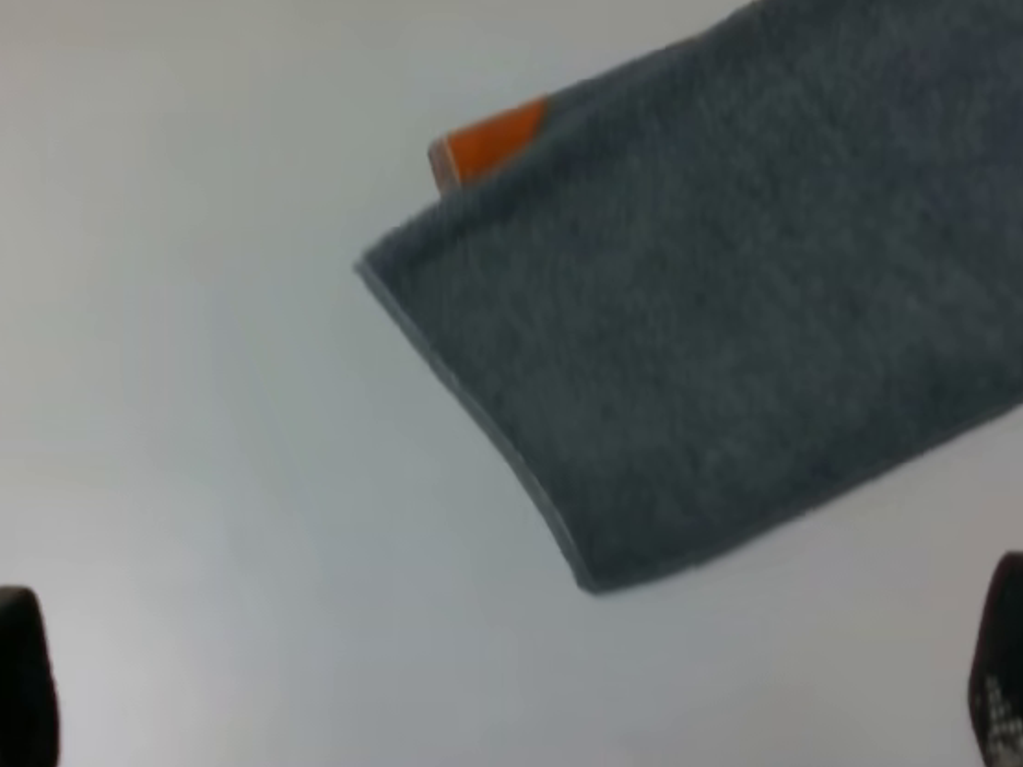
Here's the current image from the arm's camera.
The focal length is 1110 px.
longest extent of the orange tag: 4 centimeters
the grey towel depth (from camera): 36 centimeters
